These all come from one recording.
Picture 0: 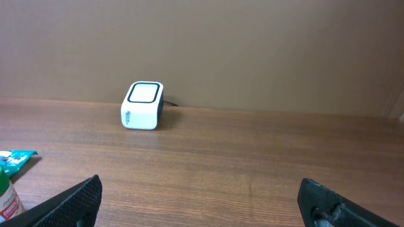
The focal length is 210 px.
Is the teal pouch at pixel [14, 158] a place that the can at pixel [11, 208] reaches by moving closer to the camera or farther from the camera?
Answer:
Farther.
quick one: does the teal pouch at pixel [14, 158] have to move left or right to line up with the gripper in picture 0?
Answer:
Right.
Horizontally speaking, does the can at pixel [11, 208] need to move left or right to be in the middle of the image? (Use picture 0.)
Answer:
Right.
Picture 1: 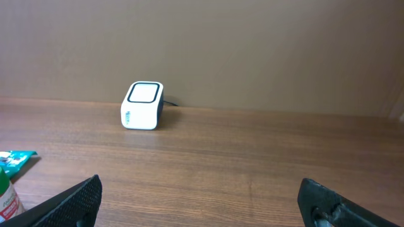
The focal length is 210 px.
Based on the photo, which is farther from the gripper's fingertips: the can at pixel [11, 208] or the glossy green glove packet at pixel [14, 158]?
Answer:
The glossy green glove packet.
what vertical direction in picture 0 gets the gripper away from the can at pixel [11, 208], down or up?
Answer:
Up.
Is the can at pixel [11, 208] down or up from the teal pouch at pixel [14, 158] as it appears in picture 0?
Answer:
Down.
